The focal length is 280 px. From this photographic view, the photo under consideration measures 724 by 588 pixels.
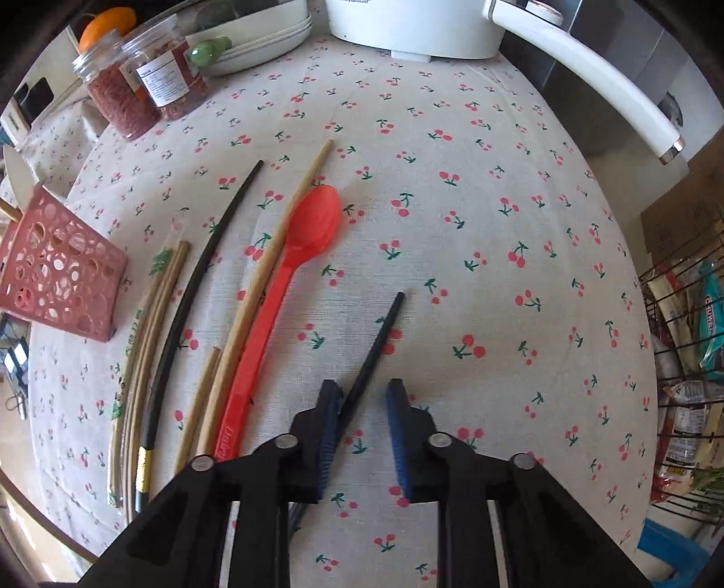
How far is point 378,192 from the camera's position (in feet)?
0.509

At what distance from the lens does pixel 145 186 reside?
0.529 feet

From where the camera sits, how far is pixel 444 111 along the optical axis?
17.7 cm

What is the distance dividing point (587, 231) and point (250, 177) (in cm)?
24.2

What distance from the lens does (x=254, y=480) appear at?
2.41 inches

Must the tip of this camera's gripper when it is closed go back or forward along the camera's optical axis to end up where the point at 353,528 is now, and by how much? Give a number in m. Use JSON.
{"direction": "back", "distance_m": 0.020}

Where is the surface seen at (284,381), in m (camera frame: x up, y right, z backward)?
(-0.030, -0.038, -0.128)

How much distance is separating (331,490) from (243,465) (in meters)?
0.063

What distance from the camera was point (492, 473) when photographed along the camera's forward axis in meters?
0.066

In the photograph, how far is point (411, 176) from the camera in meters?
0.158

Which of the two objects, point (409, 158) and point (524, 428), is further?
point (409, 158)

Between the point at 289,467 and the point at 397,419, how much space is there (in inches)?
1.62

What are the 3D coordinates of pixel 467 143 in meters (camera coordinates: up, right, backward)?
(0.130, 0.077, -0.167)

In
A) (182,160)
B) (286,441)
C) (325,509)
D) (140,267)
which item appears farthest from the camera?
(182,160)

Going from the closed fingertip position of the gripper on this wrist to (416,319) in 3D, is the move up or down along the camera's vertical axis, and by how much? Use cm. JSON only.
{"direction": "up", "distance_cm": 3.6}

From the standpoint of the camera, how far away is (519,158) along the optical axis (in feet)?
0.543

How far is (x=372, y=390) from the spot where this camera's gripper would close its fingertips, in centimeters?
0.4

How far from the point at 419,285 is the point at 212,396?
0.392 feet

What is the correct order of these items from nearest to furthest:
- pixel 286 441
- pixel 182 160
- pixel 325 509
pixel 286 441
pixel 325 509
pixel 182 160

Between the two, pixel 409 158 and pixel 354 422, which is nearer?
pixel 354 422

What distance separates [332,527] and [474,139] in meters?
0.267

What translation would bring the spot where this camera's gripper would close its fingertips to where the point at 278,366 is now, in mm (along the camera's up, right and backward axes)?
(13, -43, -1)

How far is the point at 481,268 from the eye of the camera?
143 millimetres

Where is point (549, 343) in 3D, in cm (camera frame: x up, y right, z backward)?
(-1.4, 10.3, -13.1)

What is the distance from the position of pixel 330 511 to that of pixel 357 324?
3.75 inches

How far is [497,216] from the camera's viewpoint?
0.151m
